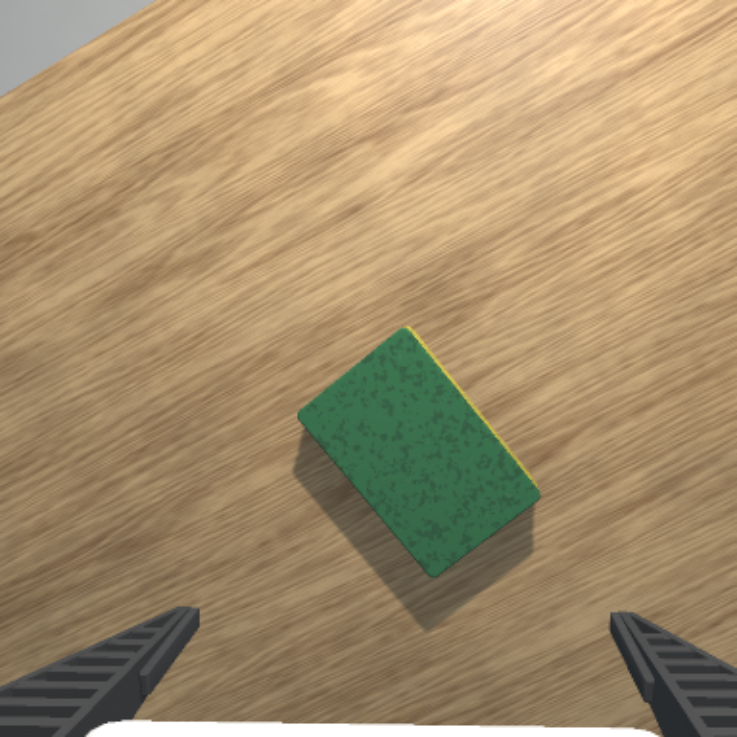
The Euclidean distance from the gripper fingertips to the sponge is 5.4 inches.
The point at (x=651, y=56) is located 10.9 inches from the end effector's fingertips.
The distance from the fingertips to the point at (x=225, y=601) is 8.4 inches.
